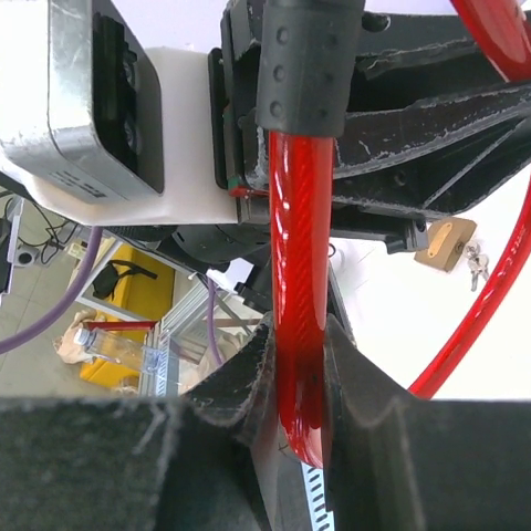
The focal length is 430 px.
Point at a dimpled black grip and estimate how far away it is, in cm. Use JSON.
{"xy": [310, 35], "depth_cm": 8.1}
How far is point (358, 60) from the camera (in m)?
0.135
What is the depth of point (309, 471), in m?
0.520
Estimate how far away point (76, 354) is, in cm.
252.4
